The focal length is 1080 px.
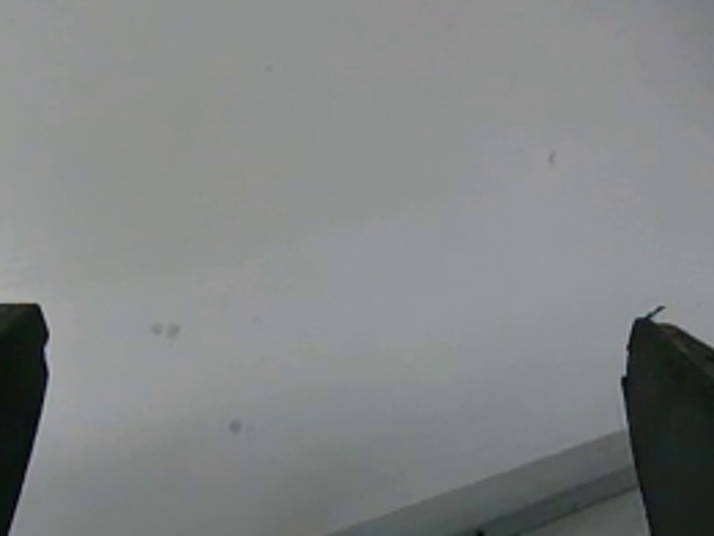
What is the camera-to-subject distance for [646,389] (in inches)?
5.38

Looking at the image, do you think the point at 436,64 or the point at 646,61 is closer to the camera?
the point at 436,64

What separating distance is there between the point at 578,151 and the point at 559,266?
0.048 metres

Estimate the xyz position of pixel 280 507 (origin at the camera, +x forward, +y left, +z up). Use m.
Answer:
(0.372, 0.026, -0.081)

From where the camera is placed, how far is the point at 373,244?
394 mm

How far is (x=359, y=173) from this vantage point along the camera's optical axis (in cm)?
39.6

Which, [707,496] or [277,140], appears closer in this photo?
[707,496]

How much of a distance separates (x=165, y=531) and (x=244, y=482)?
30 millimetres

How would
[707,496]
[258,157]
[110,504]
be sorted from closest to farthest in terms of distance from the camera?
[707,496]
[110,504]
[258,157]

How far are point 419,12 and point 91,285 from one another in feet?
0.533

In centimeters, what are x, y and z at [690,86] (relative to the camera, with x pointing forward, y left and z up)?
(44.7, -14.1, 7.7)

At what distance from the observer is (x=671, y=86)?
0.444 meters

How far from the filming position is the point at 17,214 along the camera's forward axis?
0.356 meters

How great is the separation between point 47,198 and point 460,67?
0.163 m

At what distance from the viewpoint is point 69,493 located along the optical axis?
0.351 m

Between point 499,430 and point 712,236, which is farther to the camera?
point 712,236

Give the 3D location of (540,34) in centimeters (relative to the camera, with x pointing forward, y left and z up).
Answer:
(42.8, -7.4, 9.4)

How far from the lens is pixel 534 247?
41.5cm

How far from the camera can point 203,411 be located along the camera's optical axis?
367mm

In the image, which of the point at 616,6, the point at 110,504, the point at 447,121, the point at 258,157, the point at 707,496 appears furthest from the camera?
the point at 616,6

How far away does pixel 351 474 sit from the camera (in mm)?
381

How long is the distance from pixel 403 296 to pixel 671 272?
0.117 m

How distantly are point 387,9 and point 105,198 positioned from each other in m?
0.130
